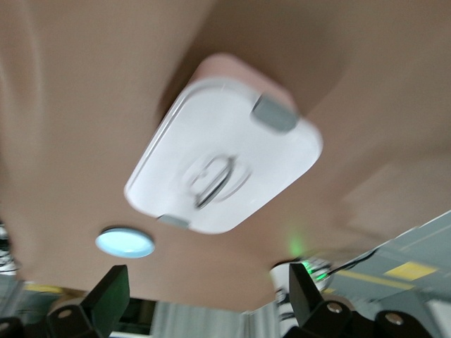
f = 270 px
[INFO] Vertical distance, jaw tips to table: 389 millimetres
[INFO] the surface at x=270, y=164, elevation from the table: 154 millimetres
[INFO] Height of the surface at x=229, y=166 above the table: 153 millimetres
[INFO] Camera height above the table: 458 millimetres
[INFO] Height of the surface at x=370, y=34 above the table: 0 millimetres
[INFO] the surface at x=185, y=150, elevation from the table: 152 millimetres
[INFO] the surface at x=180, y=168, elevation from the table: 153 millimetres
